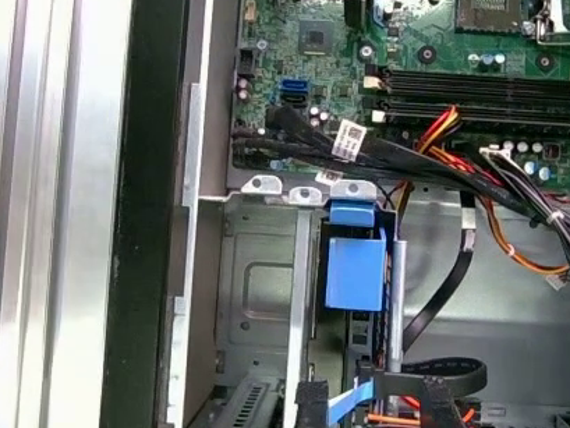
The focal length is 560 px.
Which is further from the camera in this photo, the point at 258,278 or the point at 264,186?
the point at 258,278

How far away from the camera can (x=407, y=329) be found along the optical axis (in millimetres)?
312

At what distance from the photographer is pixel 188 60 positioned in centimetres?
19.9

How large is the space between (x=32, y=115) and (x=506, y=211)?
1.054 ft

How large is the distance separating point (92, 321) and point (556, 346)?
30.3 centimetres

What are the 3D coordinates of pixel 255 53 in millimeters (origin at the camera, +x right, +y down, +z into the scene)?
(-18, -100, 343)

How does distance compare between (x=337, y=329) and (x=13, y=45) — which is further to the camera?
(x=13, y=45)

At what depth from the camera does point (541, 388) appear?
0.349m

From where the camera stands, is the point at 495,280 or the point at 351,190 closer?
the point at 351,190

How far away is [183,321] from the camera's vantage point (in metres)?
0.202

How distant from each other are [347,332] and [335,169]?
103 mm

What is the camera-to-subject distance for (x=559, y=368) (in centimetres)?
34.8

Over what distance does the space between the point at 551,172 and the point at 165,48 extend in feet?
0.818

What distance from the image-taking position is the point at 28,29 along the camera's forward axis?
0.385 m

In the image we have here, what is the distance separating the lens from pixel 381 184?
0.984 ft

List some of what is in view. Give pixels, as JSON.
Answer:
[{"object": "wire plug", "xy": [385, 388]}]

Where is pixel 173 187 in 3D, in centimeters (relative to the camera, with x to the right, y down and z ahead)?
(-3.8, -0.9, 19.8)

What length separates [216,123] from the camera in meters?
0.317
